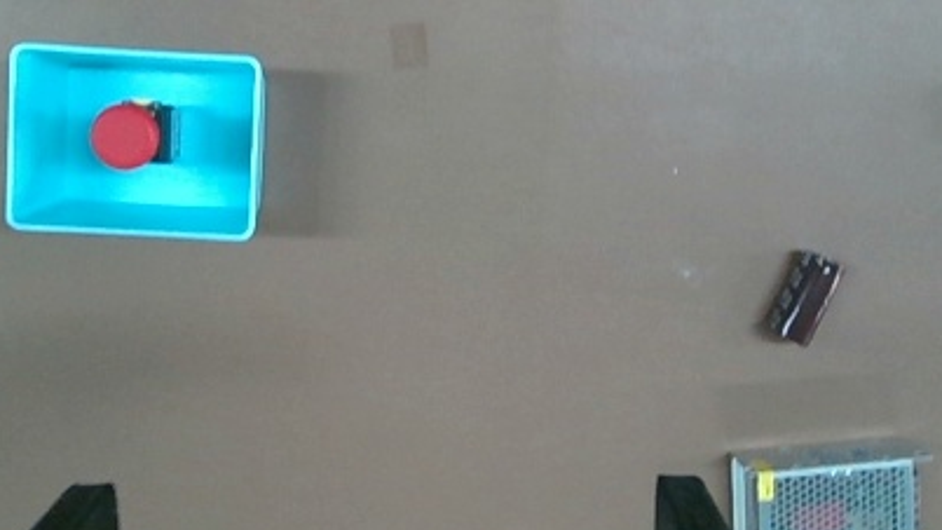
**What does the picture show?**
A gripper is above a brownish-grey surface with a blue bin holding a red push button, a dark cylindrical component, and a metal box with a perforated cover.

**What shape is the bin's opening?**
A rounded rectangle

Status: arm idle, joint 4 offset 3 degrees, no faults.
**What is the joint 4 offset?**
The joint 4 offset is 3 degrees.

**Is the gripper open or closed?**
It's open

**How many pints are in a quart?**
Two pints

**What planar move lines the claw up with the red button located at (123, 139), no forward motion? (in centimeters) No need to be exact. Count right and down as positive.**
-18, -4

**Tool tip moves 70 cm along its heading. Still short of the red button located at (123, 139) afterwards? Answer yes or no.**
no

